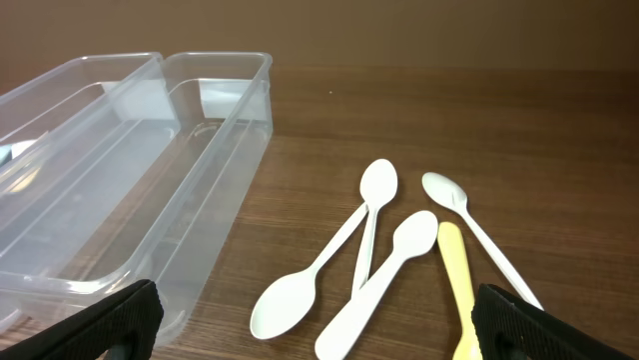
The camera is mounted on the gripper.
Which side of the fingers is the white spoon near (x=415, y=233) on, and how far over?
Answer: The lateral move that lines the hand up with the white spoon near (x=415, y=233) is 8.5 centimeters right.
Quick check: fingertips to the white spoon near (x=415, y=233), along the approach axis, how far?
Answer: The remaining forward travel before the fingers are even with the white spoon near (x=415, y=233) is 16.6 centimeters.
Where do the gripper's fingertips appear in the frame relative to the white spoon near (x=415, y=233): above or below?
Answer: In the frame, the gripper's fingertips are below the white spoon near (x=415, y=233).
